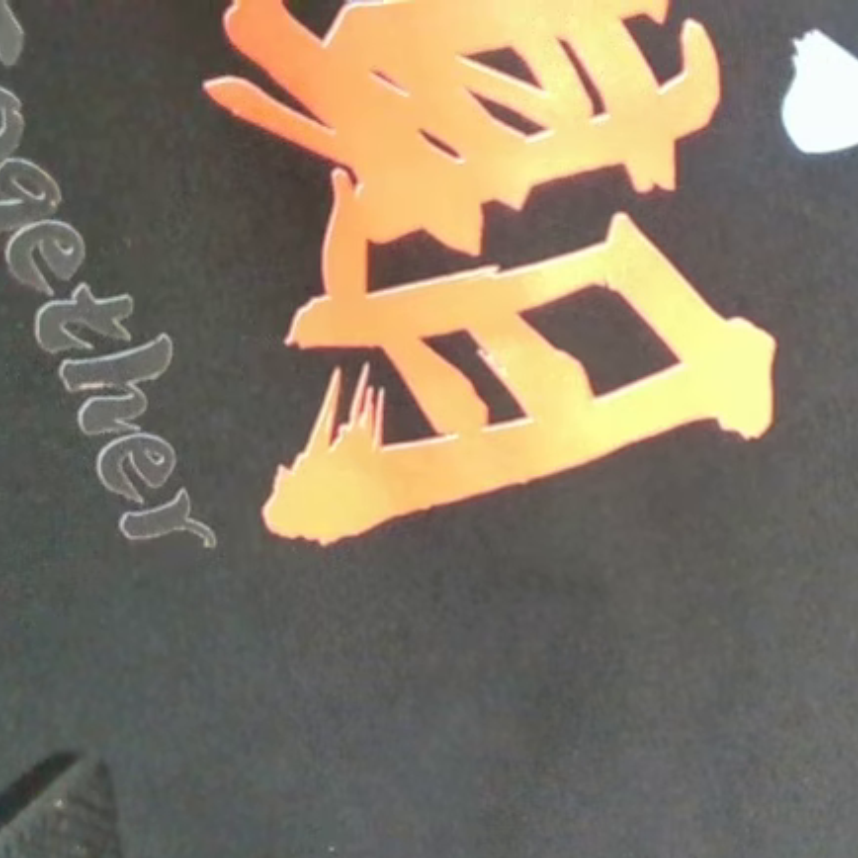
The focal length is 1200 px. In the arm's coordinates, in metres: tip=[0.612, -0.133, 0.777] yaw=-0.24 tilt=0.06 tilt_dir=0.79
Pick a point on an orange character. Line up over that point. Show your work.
Orange character: pixel (505, 378)
Where the gripper would land: (535, 532)
Error right in the image ≈ -0.005 m
Error up in the image ≈ 0.024 m
Image right, in the arm's axes = (cos(yaw), sin(yaw)) = (cos(-0.24), sin(-0.24)) = (0.971, -0.238)
Image up, in the arm's axes = (-sin(yaw), cos(yaw)) = (0.238, 0.971)
Move = error right × image right + error up × image up = -0.005 × (0.971, -0.238) + 0.024 × (0.238, 0.971) = (0.001, 0.024) m
Goal = tip + move = (0.612, -0.133) + (0.001, 0.024) = (0.613, -0.109) m
Distance to move = √(0.001² + 0.024²) = 0.024 m
Lined up before the move (within 0.02 m)? 0.024 ≥ 0.02, so no
